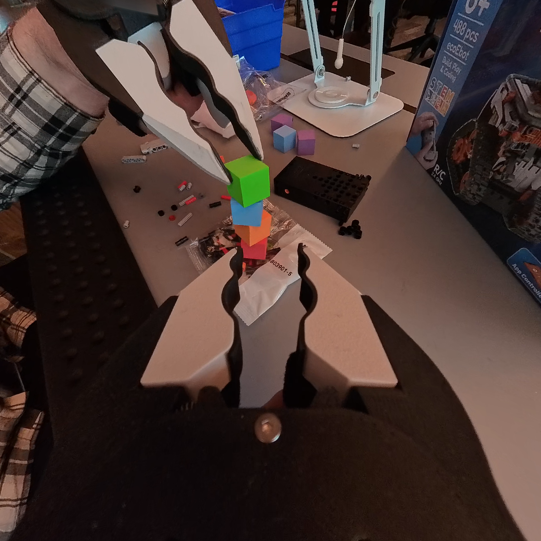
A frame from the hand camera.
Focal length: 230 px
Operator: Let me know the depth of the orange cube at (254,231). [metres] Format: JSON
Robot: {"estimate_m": 0.208}
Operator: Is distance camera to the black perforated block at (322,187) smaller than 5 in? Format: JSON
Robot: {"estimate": false}
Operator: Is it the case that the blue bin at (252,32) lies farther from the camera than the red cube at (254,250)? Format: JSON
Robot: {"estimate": true}
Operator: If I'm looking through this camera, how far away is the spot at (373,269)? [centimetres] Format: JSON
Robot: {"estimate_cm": 24.0}
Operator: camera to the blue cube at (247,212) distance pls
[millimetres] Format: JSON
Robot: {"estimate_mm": 185}
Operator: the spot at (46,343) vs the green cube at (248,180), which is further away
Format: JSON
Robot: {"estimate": "spot at (46,343)"}
